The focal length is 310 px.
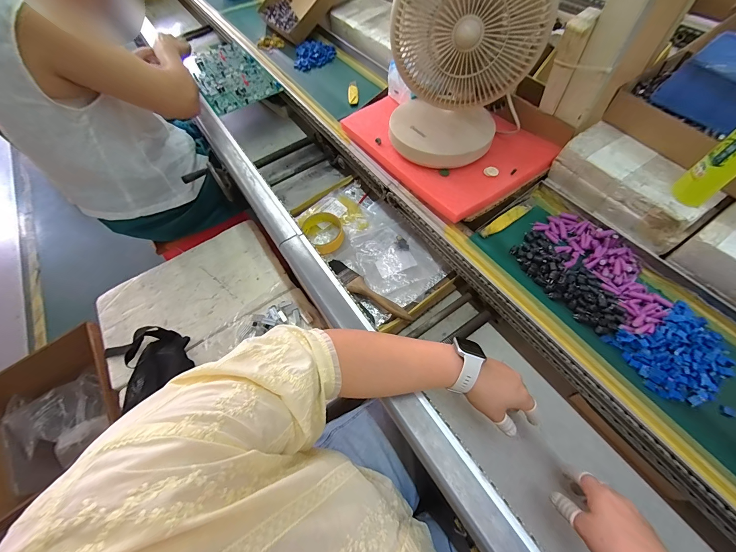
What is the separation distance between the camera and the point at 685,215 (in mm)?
438

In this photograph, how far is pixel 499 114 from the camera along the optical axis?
1.925 feet

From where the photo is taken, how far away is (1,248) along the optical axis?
1494 mm

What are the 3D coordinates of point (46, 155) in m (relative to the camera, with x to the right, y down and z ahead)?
(-0.658, -0.247, 0.633)

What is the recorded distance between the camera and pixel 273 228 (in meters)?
0.560

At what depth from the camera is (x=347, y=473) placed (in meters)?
0.303

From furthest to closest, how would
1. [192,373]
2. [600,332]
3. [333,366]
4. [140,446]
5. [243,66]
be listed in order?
1. [243,66]
2. [600,332]
3. [333,366]
4. [192,373]
5. [140,446]

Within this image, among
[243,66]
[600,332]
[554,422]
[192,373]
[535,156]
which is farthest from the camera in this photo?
[243,66]

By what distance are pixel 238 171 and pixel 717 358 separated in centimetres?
81.7

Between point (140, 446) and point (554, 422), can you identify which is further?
point (554, 422)

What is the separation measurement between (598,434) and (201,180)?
3.325 feet

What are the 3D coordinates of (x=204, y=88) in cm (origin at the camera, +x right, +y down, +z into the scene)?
(-43.9, -50.3, 83.1)

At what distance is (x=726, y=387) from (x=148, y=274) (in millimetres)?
1129

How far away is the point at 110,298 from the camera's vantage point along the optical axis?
2.553ft

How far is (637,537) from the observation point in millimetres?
303

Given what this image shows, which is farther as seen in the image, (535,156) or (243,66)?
(243,66)

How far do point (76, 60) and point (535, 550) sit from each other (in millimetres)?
1033

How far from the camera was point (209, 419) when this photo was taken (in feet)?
0.752

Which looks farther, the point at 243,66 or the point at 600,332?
the point at 243,66

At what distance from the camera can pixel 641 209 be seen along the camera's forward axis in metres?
0.473

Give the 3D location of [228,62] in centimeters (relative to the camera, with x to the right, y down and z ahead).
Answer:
(-40.3, -61.7, 89.7)

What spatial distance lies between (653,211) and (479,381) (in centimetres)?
37.7

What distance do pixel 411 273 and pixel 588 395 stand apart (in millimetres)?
322
